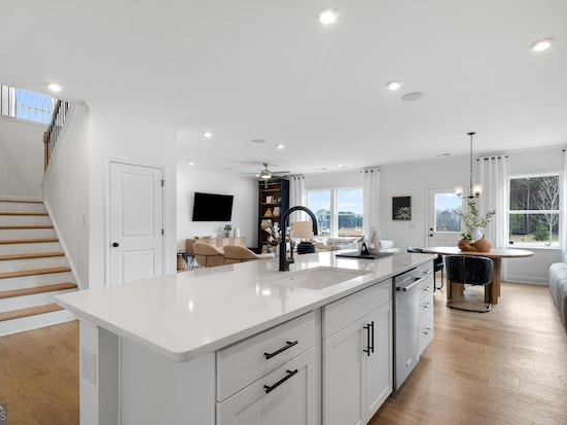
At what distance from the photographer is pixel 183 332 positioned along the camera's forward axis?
92cm

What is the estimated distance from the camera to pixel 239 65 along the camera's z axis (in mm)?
2818

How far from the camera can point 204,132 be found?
196 inches

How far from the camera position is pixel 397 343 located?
2119 millimetres

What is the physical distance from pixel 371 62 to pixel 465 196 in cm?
527

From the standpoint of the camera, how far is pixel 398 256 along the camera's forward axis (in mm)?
2946

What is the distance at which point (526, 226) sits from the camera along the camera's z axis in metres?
6.45

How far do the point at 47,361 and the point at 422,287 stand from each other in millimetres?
3161

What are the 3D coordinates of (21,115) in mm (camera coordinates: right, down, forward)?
(-4929, -1817, 5852)

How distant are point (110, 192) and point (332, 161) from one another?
16.3 ft

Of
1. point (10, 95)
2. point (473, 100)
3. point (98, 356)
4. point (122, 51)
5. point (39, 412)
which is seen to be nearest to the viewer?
point (98, 356)

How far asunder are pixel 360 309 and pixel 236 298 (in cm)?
70

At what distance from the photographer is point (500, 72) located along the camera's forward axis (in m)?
3.00

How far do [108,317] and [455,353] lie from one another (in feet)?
9.91

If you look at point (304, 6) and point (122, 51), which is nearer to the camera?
point (304, 6)

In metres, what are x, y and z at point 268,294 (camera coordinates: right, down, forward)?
(-0.07, 0.36, 1.39)

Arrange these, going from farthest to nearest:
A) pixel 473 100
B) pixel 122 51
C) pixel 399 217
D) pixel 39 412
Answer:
pixel 399 217
pixel 473 100
pixel 122 51
pixel 39 412

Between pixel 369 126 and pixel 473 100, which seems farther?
pixel 369 126

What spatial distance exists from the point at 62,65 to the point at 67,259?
2.65 metres

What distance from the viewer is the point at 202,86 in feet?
10.7

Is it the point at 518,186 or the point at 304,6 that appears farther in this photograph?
the point at 518,186

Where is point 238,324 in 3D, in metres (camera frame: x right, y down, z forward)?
(-0.14, 0.35, 0.99)

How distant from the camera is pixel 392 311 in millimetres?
2084
